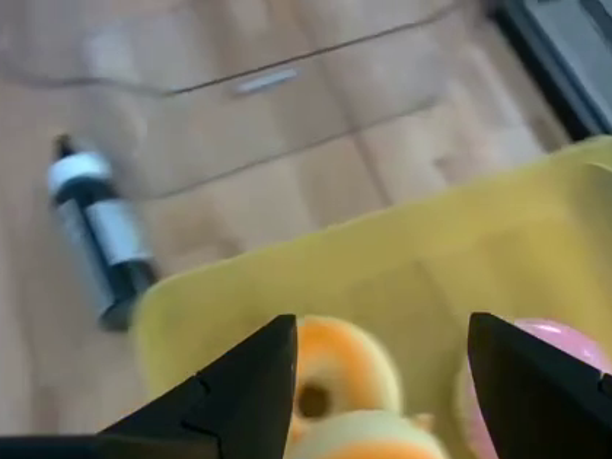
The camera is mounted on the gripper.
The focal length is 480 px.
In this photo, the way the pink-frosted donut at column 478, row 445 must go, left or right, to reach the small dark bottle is left.
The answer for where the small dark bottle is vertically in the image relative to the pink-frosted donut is up.
